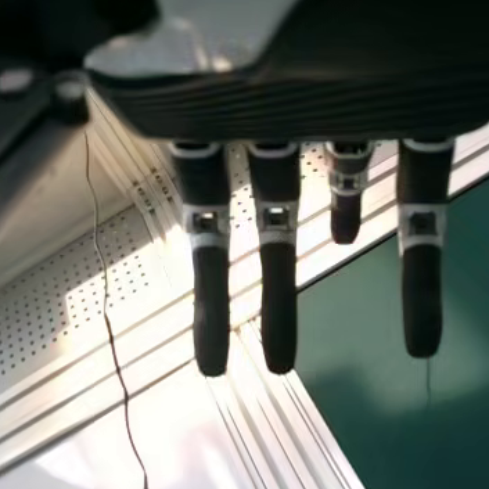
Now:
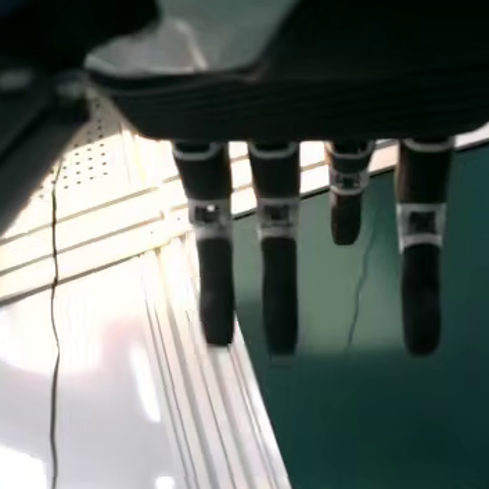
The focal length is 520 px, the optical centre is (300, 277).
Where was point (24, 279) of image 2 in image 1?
[93, 401]
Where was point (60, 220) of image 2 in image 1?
[116, 336]
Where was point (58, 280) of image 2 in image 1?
[129, 395]
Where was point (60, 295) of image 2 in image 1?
[133, 410]
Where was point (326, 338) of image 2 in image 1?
[404, 396]
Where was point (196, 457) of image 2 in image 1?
out of view
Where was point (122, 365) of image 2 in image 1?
[205, 467]
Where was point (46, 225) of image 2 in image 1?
[104, 343]
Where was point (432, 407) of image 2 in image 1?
out of view
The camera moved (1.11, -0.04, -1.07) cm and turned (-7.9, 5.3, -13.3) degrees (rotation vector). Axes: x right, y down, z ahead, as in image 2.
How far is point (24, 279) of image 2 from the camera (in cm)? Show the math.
Same point in image 1: (93, 401)
Lens distortion: too large to triangulate
Estimated depth ≈ 69.3 cm
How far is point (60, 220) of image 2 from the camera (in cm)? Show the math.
Same point in image 1: (116, 336)
Lens distortion: too large to triangulate
Estimated depth ≈ 73.1 cm
